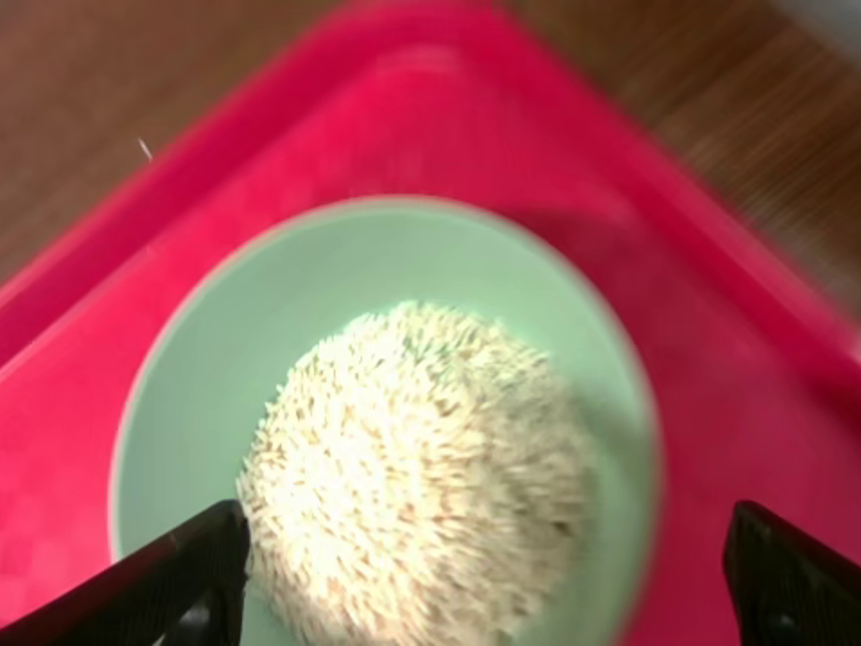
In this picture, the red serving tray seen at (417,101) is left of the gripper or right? Going by the photo, left.
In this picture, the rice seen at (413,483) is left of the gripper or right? Going by the photo, left.
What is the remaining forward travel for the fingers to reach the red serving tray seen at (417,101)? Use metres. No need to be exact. Approx. 0.14 m.
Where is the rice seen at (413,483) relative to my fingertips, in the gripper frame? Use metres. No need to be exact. Measured from the fingertips in the gripper frame, the rice seen at (413,483) lies 0.02 m to the left, 0.03 m down and 0.05 m forward.
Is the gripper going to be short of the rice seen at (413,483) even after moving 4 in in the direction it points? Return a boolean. False
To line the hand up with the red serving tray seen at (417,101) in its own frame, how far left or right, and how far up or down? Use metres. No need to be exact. Shift 0.03 m to the left and 0.05 m up.
